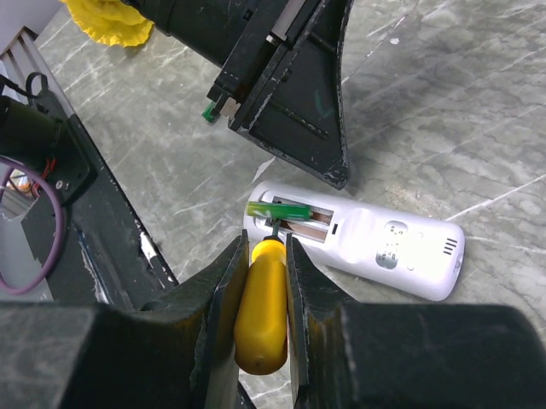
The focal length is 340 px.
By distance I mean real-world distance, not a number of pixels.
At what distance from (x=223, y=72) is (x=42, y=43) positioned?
0.530 meters

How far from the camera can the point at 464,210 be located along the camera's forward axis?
0.199m

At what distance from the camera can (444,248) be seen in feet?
0.605

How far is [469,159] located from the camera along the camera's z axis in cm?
20.6

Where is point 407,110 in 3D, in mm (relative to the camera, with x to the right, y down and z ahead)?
(89, -64, 233)

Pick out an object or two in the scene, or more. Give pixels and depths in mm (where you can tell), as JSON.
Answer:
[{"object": "green battery", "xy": [277, 210], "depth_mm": 227}, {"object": "yellow-handled screwdriver", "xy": [262, 312]}, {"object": "white remote control", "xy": [383, 243], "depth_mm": 195}]

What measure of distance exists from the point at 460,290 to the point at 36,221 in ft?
1.384

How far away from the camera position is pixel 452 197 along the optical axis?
0.670 feet

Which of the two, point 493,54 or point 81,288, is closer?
point 493,54

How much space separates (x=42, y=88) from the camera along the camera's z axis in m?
0.451

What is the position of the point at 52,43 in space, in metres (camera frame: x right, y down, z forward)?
(-0.342, -0.241, 0.500)

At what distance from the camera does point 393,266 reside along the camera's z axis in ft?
0.615

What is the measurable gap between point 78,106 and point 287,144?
1.159 feet

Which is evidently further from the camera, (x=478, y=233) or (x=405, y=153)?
(x=405, y=153)

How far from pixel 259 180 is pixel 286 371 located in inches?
9.09

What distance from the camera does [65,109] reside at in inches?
16.82

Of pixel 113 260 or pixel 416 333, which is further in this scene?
pixel 113 260

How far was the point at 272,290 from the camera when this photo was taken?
87 millimetres
